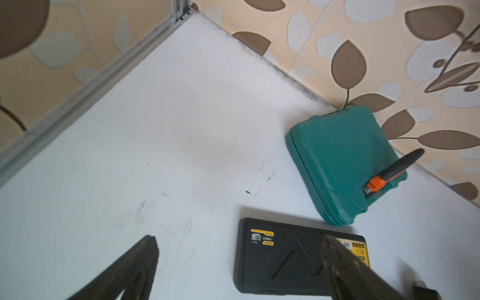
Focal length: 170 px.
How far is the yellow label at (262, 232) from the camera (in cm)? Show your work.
Real size ≈ 3.7 cm
Edges: (250, 230), (273, 234)
Apparent size = √((273 − 250)² + (234 − 230)²) = 23 px
Distance = focal length × real size ÷ apparent size = 170 × 3.7 ÷ 23 = 27.3 cm
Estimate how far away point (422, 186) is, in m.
0.463
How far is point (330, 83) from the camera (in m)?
0.443
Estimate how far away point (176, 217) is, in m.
0.246
